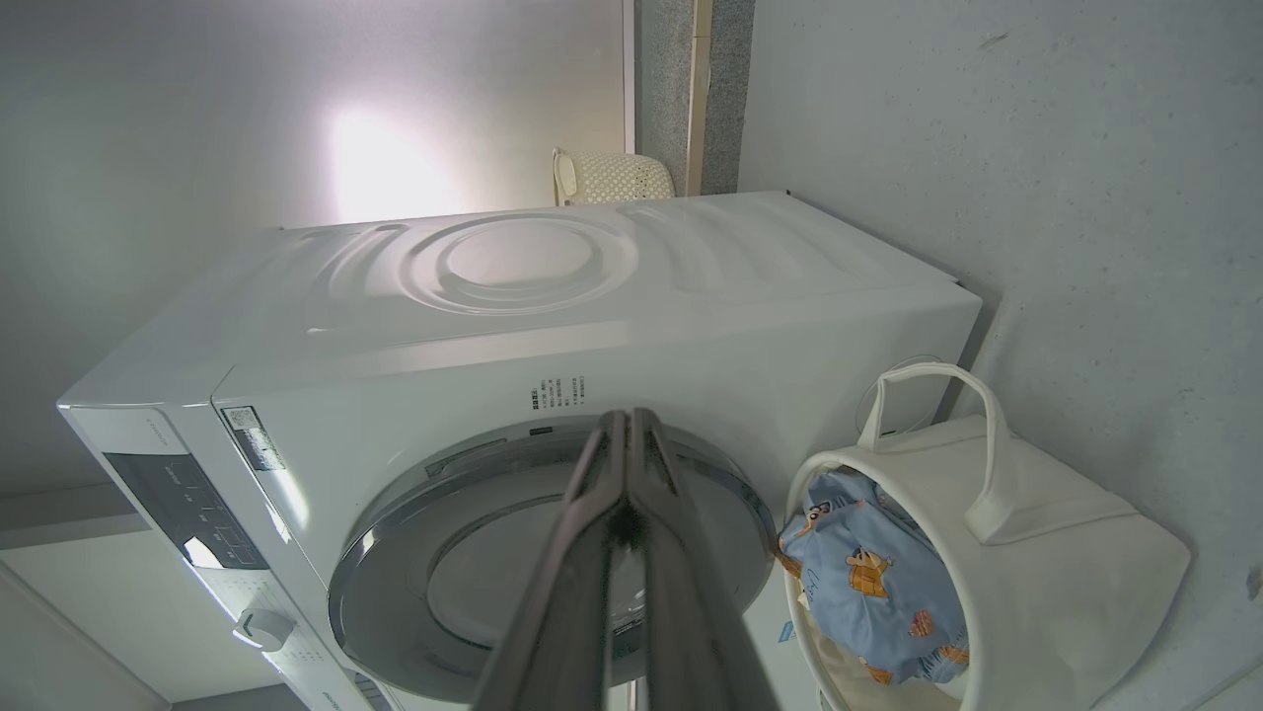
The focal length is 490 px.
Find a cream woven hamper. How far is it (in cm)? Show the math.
Location: (612, 178)
Endpoints: (554, 176), (670, 176)
Apparent size = 670 - 554 = 116 px
Actual size ~ 26.1 cm
Depth = focal length * actual size / apparent size = 490 * 26.1 / 116 = 110.2 cm
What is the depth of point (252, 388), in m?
0.383
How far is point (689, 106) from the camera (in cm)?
98.0
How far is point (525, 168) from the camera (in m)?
1.270
